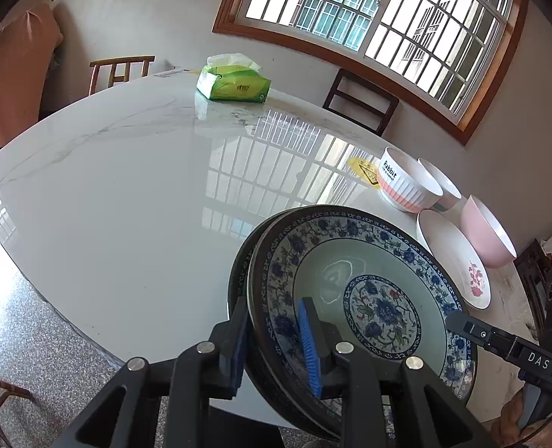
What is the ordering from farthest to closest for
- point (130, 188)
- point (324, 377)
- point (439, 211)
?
point (439, 211) → point (130, 188) → point (324, 377)

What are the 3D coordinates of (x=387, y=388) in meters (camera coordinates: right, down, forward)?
(0.039, 0.056, 0.058)

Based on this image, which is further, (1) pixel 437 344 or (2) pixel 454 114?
(2) pixel 454 114

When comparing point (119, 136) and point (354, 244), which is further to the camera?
point (119, 136)

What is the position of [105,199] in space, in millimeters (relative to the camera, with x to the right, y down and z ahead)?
(-155, -25, 170)

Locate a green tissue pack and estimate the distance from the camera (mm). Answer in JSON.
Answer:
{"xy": [233, 81], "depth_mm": 390}

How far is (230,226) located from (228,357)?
0.135 metres

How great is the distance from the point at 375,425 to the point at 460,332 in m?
0.165

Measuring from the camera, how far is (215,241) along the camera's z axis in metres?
0.179

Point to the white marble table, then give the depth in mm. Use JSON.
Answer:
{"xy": [127, 191], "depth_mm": 185}

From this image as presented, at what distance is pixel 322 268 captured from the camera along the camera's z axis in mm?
167

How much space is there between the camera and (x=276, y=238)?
151 mm

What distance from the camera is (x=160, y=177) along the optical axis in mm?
210

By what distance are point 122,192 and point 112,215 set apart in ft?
0.100

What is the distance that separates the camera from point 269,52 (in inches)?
36.81

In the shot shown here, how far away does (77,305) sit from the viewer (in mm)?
105

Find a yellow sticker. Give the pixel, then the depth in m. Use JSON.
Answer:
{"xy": [366, 170], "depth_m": 0.377}

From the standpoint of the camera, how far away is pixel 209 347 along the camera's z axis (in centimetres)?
7.2

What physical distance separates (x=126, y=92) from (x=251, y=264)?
1.613ft

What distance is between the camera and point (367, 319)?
0.151m
